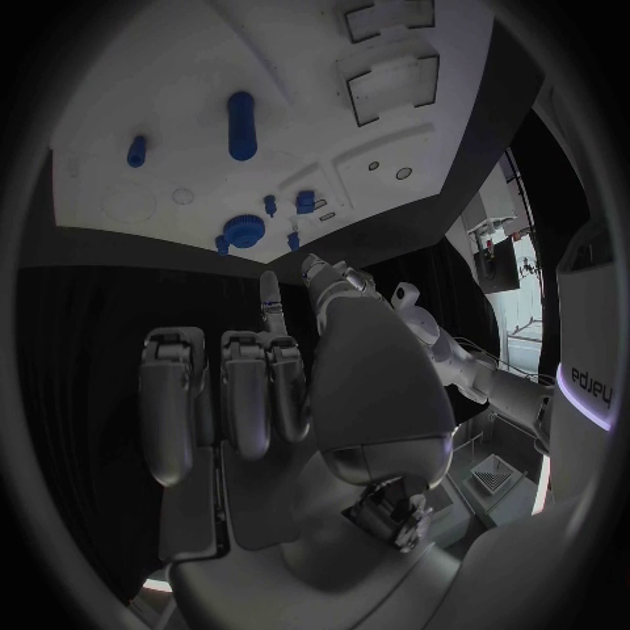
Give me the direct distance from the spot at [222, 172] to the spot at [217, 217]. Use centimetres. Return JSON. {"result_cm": 7.3}
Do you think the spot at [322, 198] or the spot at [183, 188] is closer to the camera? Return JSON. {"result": "spot at [183, 188]"}
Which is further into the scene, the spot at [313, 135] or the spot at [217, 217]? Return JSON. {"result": "spot at [217, 217]"}
